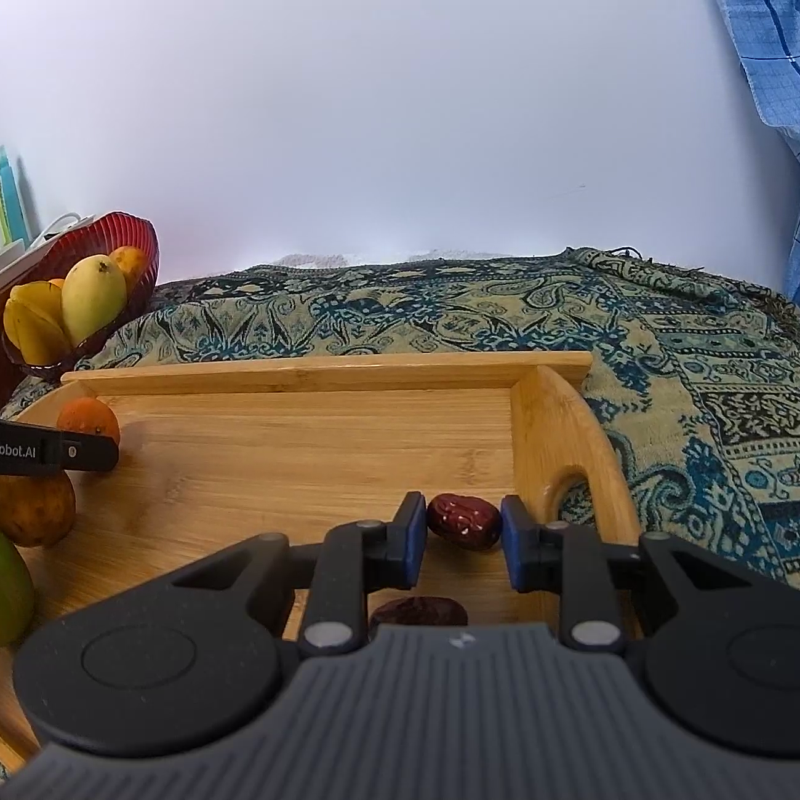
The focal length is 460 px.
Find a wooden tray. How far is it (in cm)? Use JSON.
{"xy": [231, 451], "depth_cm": 21.8}
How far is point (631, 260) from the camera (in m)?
0.424
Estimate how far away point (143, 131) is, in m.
0.442
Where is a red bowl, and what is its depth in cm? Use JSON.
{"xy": [116, 229], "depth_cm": 40.7}
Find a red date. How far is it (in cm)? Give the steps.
Position in the image: (468, 523)
Endpoints: (457, 545), (470, 496)
Size in the image = √((470 − 457)² + (545 − 496)²) = 51 px
Actual size ≈ 1.5 cm
Depth = focal length × actual size / size in the image = 460 × 1.5 / 51 = 13.5 cm
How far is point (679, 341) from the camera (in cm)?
31.0
